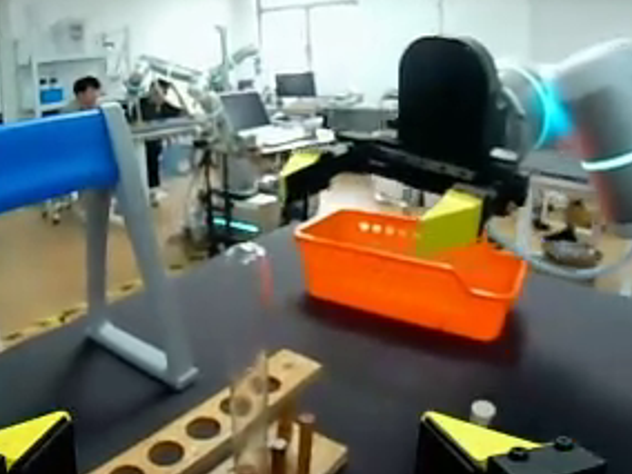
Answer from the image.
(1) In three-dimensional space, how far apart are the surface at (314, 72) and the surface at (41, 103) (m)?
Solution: 3.5
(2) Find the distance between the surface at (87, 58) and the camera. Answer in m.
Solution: 4.2
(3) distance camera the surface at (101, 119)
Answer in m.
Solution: 0.4
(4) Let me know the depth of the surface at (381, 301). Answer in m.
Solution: 0.6
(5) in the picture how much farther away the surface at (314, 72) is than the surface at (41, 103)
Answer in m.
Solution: 2.3
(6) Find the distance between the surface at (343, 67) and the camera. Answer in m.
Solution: 5.7
